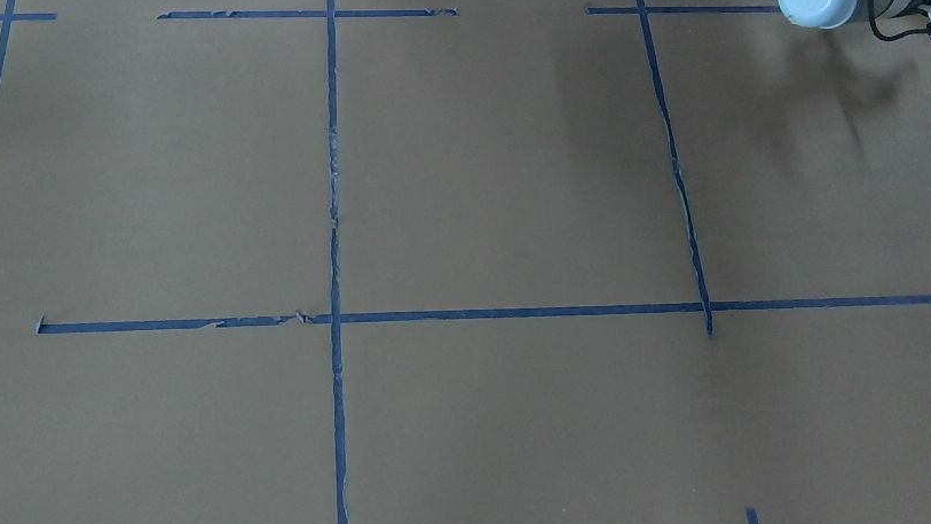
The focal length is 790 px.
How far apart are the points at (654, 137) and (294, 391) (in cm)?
51.5
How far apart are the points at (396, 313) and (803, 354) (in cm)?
43.6
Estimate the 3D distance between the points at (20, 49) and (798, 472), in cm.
98.3
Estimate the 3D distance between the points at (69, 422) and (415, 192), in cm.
43.3
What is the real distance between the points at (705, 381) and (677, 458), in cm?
8.9
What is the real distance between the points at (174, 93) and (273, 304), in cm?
29.1
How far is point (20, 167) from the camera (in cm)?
88.6
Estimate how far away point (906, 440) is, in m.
0.810
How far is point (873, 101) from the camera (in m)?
0.976
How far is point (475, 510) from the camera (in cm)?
76.0
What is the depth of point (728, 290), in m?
0.866
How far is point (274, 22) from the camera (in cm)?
98.3
